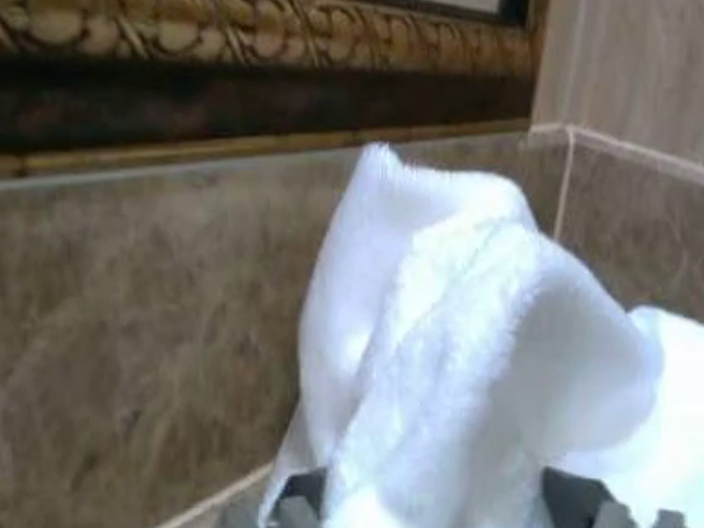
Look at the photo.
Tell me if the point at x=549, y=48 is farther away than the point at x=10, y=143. Yes.
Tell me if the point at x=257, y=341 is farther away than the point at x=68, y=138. Yes.
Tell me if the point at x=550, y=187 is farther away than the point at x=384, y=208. Yes.
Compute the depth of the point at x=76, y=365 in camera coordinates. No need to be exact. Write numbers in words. Twenty-two centimetres.
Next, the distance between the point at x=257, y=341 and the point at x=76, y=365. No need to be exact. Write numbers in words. Eight centimetres.
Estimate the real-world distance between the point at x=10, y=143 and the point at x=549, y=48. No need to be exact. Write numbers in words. Thirty-eight centimetres.
